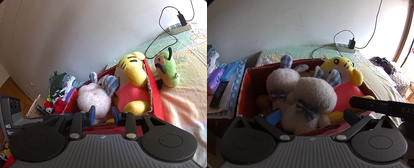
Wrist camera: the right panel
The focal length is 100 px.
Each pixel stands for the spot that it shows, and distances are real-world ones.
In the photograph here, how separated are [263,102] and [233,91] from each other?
238 millimetres

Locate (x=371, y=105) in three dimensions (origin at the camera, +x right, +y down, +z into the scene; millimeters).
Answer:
(81, 27, 114)

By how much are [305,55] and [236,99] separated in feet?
1.495

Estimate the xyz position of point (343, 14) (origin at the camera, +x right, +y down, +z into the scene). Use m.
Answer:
(0.223, -0.523, 0.542)

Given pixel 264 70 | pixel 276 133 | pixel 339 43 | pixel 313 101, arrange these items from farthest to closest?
pixel 339 43 → pixel 264 70 → pixel 313 101 → pixel 276 133

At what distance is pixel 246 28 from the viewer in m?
0.425

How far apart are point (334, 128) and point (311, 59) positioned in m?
0.197

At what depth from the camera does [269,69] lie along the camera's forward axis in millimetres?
234

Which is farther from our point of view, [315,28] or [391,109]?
[315,28]

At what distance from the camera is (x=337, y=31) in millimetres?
633

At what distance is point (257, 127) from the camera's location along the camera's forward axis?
79 mm

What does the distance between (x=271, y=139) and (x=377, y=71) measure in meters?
0.693

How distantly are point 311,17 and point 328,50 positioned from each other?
26.6 centimetres

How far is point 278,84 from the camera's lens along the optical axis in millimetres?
177

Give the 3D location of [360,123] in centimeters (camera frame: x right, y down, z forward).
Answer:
(4.3, 3.4, 7.6)

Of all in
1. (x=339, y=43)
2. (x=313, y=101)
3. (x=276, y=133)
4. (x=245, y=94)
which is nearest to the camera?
(x=276, y=133)

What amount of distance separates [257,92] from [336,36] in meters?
0.666

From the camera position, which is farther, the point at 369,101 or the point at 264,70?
the point at 264,70

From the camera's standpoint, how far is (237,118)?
7.4cm

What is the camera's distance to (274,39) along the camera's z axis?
1.828 ft

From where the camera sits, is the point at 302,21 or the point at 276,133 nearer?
the point at 276,133

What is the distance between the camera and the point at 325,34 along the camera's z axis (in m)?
0.639

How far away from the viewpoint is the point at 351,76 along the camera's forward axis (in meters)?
0.219
